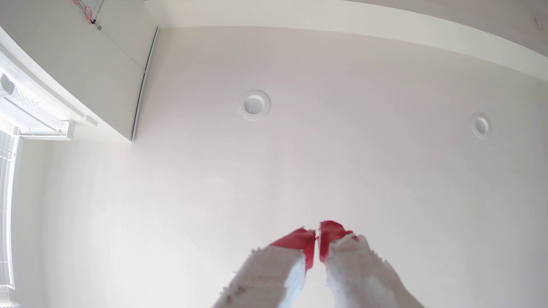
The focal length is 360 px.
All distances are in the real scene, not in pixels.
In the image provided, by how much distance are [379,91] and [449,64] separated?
0.158 m

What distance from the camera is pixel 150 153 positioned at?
49.8 cm

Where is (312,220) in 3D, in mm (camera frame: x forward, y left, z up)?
(479, -33, -82)

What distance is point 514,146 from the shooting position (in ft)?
1.666

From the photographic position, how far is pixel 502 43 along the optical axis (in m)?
0.486

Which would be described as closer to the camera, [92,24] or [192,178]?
[92,24]

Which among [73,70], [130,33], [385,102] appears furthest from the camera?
[385,102]

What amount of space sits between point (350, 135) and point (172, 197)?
0.896ft

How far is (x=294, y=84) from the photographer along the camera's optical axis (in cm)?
52.2

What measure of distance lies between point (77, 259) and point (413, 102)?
0.606 m

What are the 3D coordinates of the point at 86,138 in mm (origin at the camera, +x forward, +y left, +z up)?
(489, 330, 37)

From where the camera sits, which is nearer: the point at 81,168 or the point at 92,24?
the point at 92,24

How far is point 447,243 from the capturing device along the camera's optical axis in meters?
0.473

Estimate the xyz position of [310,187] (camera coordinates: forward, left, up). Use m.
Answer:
(0.489, -0.031, -0.037)

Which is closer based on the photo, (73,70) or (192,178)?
(73,70)

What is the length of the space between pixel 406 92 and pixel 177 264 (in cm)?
43.5

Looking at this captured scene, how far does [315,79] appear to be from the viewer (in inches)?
20.64

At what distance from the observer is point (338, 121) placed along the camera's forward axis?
1.674 ft

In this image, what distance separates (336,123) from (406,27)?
0.671 ft

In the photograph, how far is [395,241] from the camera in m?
0.474

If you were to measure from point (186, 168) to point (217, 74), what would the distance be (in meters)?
0.155

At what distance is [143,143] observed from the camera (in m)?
0.501

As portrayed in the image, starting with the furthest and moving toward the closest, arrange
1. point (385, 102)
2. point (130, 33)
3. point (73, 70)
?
1. point (385, 102)
2. point (130, 33)
3. point (73, 70)
